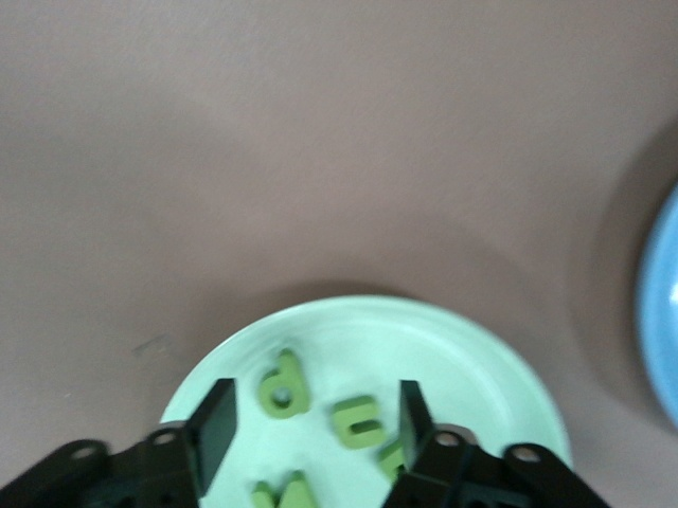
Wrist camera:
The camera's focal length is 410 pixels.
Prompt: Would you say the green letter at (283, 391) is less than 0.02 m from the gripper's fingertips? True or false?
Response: false

